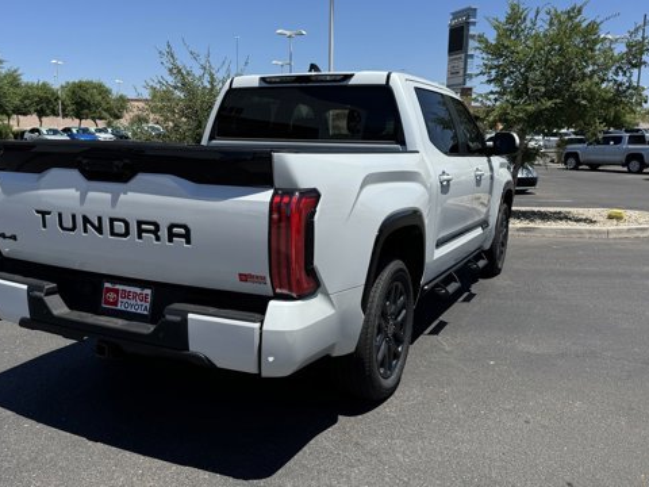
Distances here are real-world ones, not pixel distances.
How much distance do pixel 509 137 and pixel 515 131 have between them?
243 inches

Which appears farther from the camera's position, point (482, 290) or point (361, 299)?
point (482, 290)

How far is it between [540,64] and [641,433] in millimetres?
9205

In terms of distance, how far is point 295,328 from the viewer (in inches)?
112

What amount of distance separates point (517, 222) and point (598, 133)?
2.42m

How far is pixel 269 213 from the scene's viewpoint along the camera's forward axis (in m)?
2.77

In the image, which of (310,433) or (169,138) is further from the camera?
(169,138)

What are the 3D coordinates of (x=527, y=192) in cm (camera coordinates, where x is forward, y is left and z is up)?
(1885, -600, 150)

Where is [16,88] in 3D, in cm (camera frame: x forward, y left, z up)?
(5723, 2861, 1440)

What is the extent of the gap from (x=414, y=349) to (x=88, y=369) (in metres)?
2.43

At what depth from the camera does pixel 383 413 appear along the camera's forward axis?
12.5 ft

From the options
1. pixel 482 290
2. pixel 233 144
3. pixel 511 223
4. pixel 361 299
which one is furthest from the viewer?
pixel 511 223

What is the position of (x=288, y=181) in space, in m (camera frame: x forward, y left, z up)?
(2.78, 0.16, 0.27)

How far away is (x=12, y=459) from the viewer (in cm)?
315

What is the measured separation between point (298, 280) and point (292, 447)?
1.08 metres

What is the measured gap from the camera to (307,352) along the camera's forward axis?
295 centimetres

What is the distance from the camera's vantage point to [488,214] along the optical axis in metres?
6.38

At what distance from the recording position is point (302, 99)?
16.4 feet

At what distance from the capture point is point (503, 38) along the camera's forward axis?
37.8 feet

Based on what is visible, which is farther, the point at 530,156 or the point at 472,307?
the point at 530,156

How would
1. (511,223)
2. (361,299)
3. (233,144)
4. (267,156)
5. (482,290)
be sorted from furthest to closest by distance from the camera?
(511,223)
(482,290)
(233,144)
(361,299)
(267,156)

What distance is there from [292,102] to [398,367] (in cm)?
229

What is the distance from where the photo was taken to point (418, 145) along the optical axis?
444cm
